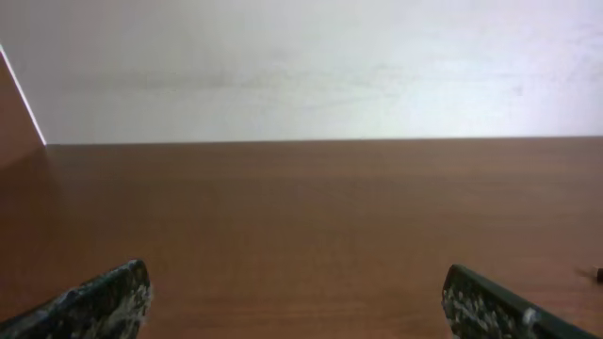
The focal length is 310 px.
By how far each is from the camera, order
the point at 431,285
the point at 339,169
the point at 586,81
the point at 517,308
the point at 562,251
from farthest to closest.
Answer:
the point at 586,81 > the point at 339,169 > the point at 562,251 > the point at 431,285 > the point at 517,308

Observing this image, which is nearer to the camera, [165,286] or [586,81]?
[165,286]

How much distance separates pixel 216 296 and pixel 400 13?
1.701 ft

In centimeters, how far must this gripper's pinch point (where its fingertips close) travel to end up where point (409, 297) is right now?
24.8

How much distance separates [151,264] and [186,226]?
6.9 cm

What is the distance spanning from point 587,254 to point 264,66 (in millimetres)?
537

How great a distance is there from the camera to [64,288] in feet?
1.043

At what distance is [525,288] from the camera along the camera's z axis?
0.999 feet

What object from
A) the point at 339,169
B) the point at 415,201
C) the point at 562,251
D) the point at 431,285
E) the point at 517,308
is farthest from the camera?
the point at 339,169

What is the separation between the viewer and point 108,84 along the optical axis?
0.590 meters

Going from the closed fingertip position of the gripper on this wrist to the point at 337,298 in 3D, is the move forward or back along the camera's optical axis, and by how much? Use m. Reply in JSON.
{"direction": "forward", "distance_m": 0.205}

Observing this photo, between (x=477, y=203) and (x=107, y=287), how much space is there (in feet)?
1.519

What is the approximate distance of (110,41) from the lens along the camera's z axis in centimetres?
55.3

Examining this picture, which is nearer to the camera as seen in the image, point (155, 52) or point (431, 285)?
point (431, 285)

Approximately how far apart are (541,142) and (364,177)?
393 mm

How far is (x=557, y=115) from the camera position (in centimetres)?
60.3

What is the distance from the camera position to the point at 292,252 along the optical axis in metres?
0.357

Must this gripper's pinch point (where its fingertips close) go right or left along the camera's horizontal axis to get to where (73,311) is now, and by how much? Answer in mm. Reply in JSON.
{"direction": "left", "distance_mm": 47}

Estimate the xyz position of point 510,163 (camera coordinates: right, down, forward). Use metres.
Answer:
(0.365, -0.012, 0.532)

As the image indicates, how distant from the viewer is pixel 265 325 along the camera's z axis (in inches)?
10.92

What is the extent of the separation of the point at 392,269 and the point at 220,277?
185mm

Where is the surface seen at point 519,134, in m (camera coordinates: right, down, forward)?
(0.447, -0.074, 0.623)

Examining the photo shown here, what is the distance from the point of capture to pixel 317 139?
25.10 inches

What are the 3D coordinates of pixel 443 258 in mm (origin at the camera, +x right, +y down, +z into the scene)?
(159, 99, 343)

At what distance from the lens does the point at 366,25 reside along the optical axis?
1.749 feet

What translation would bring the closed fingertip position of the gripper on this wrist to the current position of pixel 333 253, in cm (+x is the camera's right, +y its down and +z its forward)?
(3.7, 6.3, 25.9)

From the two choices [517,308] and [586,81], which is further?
[586,81]
